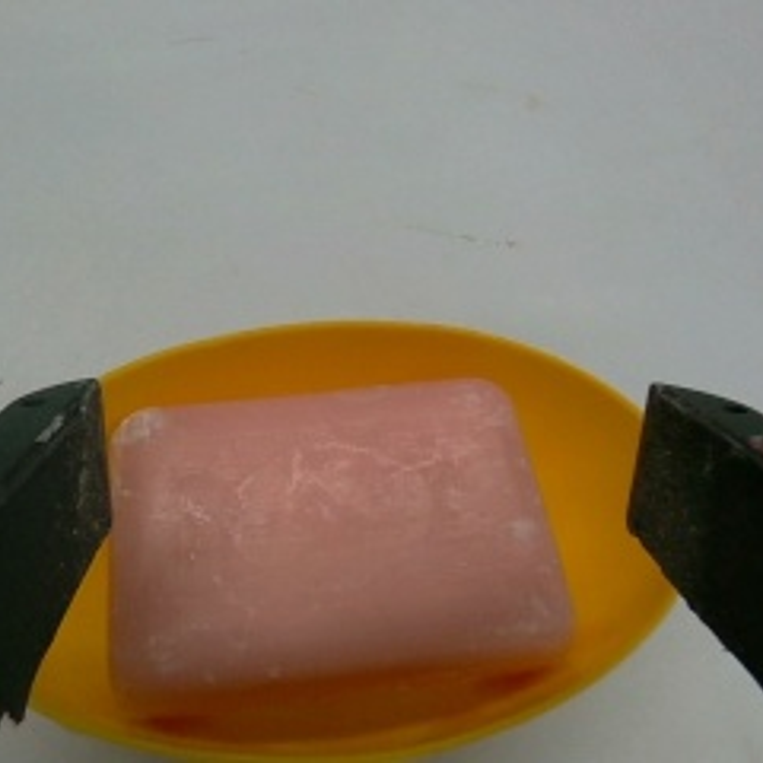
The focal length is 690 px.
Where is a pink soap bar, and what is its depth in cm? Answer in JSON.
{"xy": [332, 542], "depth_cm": 11.5}
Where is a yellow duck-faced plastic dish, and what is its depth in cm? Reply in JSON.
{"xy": [344, 354], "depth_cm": 13.7}
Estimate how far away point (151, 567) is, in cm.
11.2
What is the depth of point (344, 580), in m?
0.112
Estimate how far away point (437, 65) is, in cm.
25.8
